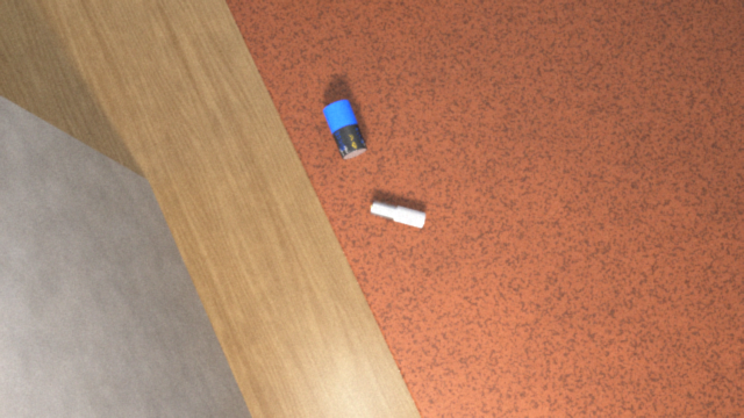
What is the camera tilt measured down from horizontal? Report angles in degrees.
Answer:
around 82 degrees
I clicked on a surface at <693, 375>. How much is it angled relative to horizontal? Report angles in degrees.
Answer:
around 0 degrees
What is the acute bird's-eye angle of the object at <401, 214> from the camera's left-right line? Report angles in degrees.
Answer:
around 15 degrees
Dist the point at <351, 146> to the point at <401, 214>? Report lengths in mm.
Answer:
around 78 mm
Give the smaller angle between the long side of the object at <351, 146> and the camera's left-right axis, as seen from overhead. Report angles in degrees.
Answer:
around 68 degrees
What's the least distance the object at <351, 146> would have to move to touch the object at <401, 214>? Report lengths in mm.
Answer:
around 46 mm
